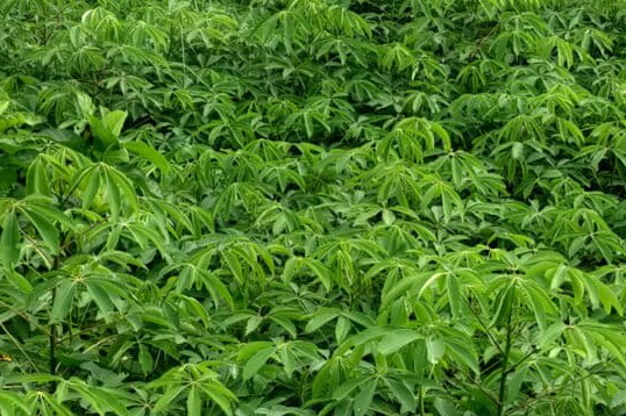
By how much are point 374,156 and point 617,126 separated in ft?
3.43

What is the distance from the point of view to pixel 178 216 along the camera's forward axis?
2733mm

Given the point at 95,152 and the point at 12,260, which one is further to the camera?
the point at 95,152

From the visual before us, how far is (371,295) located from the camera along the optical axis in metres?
2.63

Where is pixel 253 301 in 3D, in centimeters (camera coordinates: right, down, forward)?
(-16, 25, 261)

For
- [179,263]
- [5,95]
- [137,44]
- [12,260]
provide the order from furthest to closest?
[137,44] → [5,95] → [179,263] → [12,260]

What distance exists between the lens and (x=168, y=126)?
408cm

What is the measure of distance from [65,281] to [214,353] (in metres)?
0.44

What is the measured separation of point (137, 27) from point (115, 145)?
1.69 meters

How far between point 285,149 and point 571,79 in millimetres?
1457

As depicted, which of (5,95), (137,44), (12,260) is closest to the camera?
(12,260)

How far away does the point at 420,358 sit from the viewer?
202cm

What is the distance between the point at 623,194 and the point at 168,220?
197 centimetres

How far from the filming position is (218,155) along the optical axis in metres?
3.62

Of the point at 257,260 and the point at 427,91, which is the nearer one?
the point at 257,260

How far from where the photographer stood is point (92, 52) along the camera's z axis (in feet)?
13.2

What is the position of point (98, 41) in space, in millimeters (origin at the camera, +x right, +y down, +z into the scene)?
(-900, -704, 4155)

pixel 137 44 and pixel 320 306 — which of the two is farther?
pixel 137 44

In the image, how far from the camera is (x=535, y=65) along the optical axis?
4524mm

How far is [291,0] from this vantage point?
521 cm

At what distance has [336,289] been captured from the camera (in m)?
2.68

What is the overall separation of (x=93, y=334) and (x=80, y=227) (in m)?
0.32

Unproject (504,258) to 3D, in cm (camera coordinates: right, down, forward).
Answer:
(49, 13, 245)
